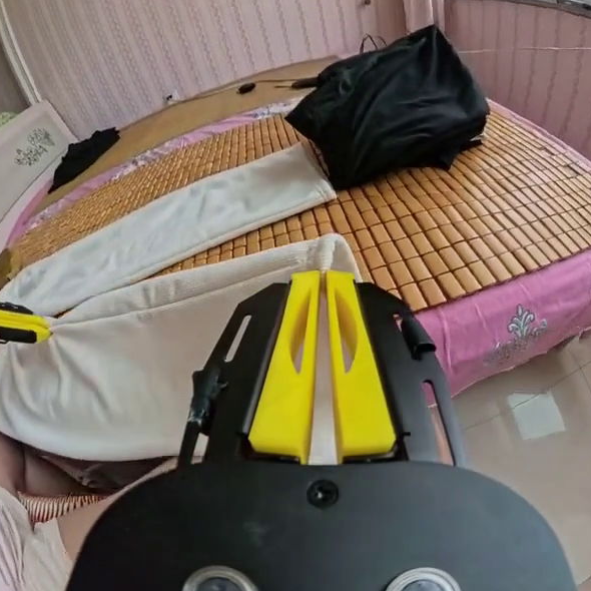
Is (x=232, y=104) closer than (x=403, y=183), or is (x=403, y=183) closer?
(x=403, y=183)

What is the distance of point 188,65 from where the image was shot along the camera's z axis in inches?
58.79

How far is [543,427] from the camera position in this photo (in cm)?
59.6

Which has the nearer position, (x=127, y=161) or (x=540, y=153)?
(x=540, y=153)

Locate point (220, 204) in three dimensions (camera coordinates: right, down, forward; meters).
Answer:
(-0.162, -0.190, 0.571)

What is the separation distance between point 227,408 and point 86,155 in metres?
2.054

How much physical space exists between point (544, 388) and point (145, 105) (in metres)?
2.763

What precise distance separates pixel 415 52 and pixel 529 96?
1.163m

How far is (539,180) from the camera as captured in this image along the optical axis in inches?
15.41

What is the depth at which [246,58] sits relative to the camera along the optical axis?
4.997 ft

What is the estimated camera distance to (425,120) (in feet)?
1.340

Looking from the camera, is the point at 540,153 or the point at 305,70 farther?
the point at 305,70

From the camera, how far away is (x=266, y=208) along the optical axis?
1.691ft

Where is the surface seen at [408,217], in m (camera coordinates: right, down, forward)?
(0.181, -0.124, 0.418)

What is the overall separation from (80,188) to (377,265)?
4.705 feet

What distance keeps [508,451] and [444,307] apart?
686mm

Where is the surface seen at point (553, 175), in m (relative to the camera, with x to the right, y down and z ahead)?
(0.529, -0.240, 0.389)

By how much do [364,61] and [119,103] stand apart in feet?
6.921

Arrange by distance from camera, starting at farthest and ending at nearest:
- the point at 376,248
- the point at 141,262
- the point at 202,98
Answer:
the point at 202,98
the point at 141,262
the point at 376,248

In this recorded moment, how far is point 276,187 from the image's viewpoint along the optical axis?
0.552m

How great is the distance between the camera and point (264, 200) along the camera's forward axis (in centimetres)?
53.4

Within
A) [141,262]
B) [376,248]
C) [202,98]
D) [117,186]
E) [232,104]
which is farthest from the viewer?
[202,98]

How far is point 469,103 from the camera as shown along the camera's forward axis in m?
0.393
